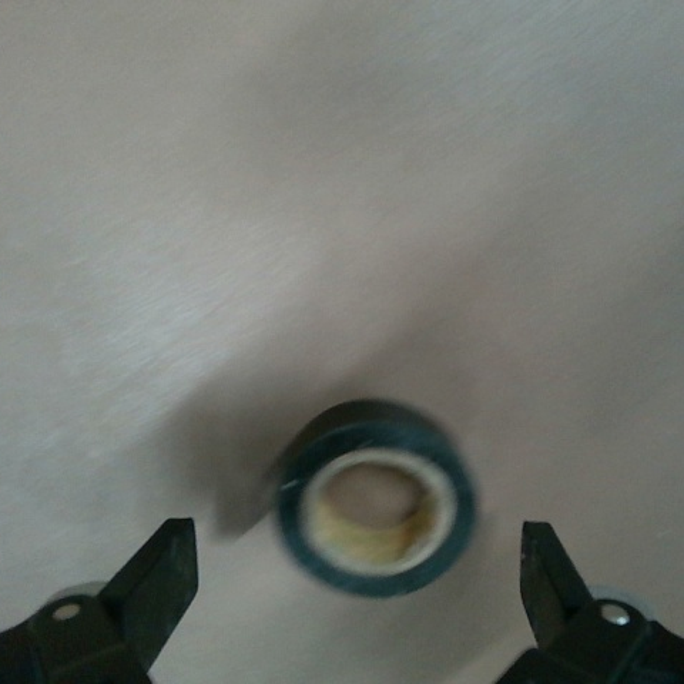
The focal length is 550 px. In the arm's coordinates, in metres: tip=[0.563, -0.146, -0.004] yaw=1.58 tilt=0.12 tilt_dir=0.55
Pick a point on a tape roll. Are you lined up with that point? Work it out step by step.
Tape roll: pixel (376, 498)
Where the gripper would land: (358, 556)
Error right in the picture ≈ 0.006 m
Error up in the picture ≈ 0.020 m
Picture right, in the arm's axes = (cos(yaw), sin(yaw)) = (cos(1.58), sin(1.58)) = (-0.009, 1.000)
Picture up, in the arm's axes = (-sin(yaw), cos(yaw)) = (-1.000, -0.009)
Move = error right × picture right + error up × picture up = 0.006 × (-0.009, 1.000) + 0.020 × (-1.000, -0.009) = (-0.020, 0.006) m
Target = tip + move = (0.563, -0.146) + (-0.020, 0.006) = (0.543, -0.140) m
Length of the move = √((-0.020)² + 0.006²) = 0.021 m
Lined up (within 0.02 m)? 0.021 ≥ 0.02, so no
